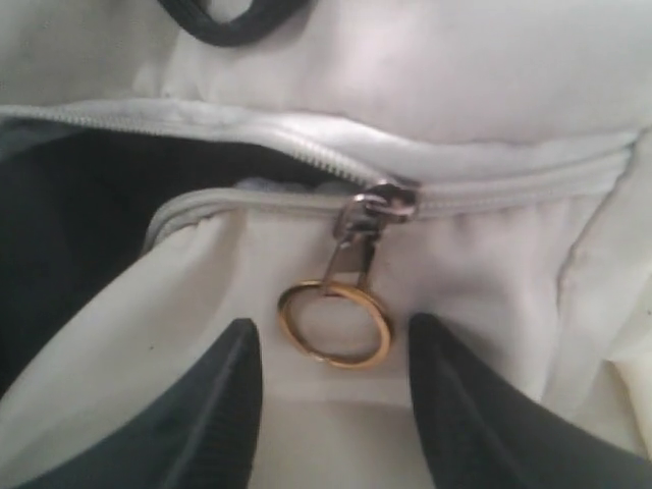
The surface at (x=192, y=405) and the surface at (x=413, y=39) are eight centimetres apart.
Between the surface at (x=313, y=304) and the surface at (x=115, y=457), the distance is six centimetres.
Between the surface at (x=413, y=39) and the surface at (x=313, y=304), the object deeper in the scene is the surface at (x=313, y=304).
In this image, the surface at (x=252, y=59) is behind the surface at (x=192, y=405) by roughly three centimetres.
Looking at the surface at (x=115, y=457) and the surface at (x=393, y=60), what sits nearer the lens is the surface at (x=115, y=457).
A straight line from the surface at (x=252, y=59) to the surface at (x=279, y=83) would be one centimetre long.
